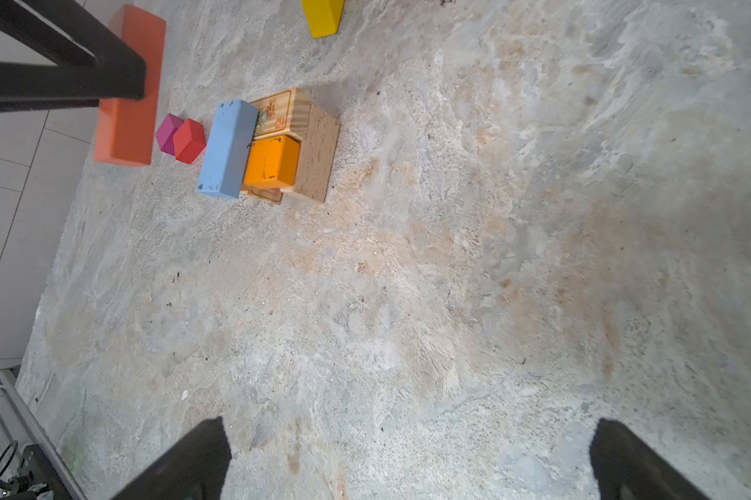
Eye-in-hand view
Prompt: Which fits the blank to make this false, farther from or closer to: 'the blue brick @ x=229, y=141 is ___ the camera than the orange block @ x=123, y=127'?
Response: Closer to.

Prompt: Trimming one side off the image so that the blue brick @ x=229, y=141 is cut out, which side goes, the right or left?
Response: Left.

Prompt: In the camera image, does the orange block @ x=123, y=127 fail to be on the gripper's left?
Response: No.

